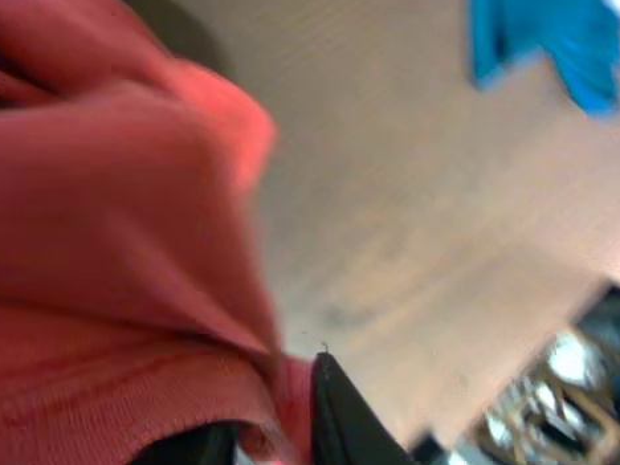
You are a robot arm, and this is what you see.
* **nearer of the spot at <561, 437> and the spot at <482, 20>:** the spot at <482, 20>
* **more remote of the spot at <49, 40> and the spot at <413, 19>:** the spot at <413, 19>
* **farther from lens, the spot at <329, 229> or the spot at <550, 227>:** the spot at <550, 227>
